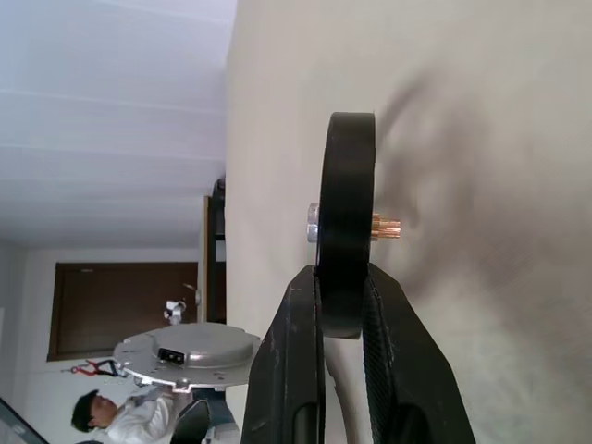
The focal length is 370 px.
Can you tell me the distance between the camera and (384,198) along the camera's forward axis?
0.17 metres

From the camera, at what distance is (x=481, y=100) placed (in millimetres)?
113

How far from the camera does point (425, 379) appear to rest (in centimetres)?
6.4

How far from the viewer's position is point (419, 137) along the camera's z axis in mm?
142

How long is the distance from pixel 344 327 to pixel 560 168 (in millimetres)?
69

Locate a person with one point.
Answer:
(111,417)

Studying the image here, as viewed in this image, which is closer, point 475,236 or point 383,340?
point 383,340

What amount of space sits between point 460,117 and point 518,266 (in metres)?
0.05

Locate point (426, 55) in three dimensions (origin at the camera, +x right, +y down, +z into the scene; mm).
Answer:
(51, -62, 138)

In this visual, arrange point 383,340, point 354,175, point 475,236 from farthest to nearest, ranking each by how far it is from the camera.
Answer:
point 475,236 → point 354,175 → point 383,340

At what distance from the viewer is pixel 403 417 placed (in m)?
0.06

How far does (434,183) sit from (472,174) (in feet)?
0.06

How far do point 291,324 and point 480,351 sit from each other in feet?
0.24

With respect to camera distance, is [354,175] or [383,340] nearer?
[383,340]

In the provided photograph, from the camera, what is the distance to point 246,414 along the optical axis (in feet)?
0.20

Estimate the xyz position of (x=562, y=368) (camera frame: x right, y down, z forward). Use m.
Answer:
(0.068, 0.038, 0.091)

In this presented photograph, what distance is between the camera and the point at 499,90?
10.7cm

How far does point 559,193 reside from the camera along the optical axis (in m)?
0.09
